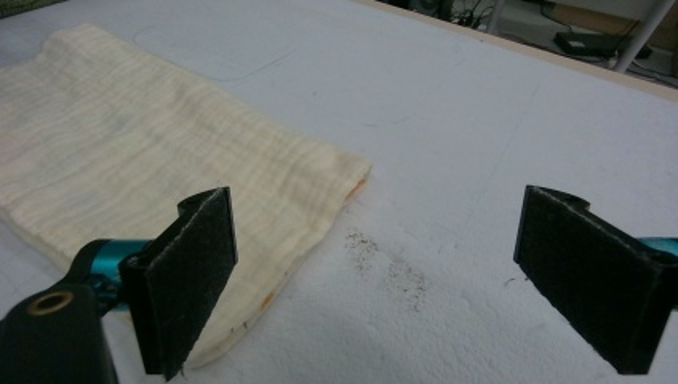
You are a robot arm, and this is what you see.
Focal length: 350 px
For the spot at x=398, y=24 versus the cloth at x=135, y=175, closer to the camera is the cloth at x=135, y=175.
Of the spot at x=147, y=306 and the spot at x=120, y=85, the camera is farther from the spot at x=120, y=85.
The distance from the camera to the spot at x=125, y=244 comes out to 76 millimetres.
